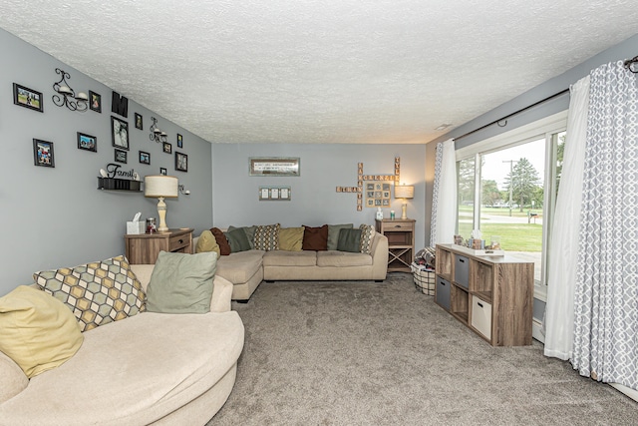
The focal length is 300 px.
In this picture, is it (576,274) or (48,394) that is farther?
(576,274)

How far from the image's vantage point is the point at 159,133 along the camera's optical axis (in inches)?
151

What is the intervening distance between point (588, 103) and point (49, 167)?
13.7 ft

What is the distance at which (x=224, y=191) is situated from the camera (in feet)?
18.9

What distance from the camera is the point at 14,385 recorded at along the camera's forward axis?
1362mm

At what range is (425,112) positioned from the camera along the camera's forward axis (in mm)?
3701

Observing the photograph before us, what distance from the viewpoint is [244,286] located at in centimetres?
390

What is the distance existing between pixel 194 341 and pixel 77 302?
0.88 meters

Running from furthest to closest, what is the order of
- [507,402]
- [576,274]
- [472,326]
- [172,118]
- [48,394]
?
[172,118], [472,326], [576,274], [507,402], [48,394]

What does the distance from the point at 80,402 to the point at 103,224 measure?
199 centimetres

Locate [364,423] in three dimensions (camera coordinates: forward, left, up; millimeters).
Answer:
(1751, -269, -1246)

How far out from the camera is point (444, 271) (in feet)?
12.5

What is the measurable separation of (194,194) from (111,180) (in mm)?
2203

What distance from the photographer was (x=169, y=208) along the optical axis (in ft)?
13.6

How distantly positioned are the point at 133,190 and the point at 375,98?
107 inches

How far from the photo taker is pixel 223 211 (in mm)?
5785

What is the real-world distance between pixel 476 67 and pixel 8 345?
355cm

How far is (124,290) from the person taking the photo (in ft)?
7.48

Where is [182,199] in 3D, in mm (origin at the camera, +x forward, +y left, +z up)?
(4555, 2096, 215)

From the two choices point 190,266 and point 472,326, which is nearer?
point 190,266

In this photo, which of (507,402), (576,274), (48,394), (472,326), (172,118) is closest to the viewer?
(48,394)

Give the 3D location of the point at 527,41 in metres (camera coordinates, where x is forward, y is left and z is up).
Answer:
(2.07, -1.46, 1.20)

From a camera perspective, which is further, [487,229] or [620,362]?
[487,229]
